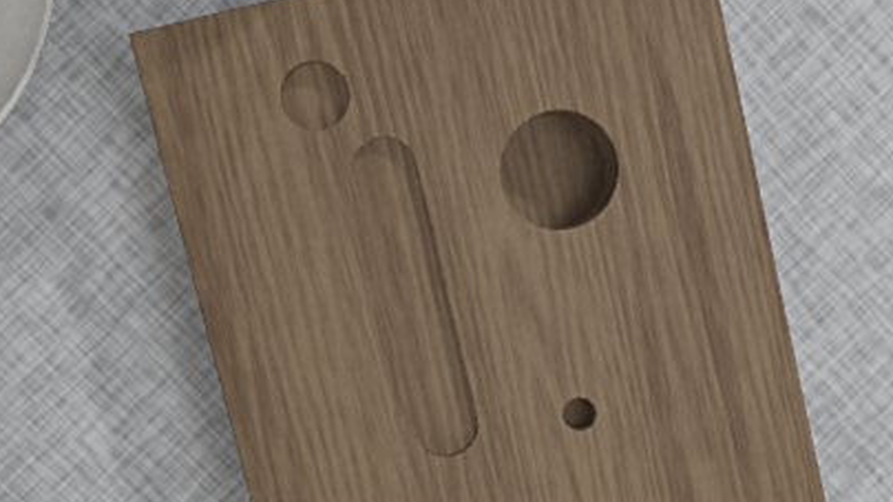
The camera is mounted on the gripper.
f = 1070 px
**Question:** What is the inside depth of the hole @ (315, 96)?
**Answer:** 0.5 centimetres

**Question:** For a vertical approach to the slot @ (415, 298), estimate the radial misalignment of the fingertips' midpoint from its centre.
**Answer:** 3.2 centimetres

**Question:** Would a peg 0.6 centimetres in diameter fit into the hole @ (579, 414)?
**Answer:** Yes

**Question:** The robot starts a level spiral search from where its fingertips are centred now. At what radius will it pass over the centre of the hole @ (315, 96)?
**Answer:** 7.7 centimetres

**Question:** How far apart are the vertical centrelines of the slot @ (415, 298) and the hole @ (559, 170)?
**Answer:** 5.6 centimetres

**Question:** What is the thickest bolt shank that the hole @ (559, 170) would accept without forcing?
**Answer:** 3.5 centimetres

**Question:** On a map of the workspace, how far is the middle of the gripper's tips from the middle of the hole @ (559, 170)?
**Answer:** 8.8 centimetres

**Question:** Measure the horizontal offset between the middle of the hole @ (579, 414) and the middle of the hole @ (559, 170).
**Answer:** 7.2 centimetres

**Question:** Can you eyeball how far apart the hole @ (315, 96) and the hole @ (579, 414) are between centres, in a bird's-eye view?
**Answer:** 12.1 centimetres

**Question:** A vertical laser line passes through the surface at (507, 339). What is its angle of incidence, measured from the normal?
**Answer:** 0 degrees

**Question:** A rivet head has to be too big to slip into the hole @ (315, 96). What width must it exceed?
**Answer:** 2.0 centimetres

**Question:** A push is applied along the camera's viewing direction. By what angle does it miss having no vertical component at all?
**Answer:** 86 degrees

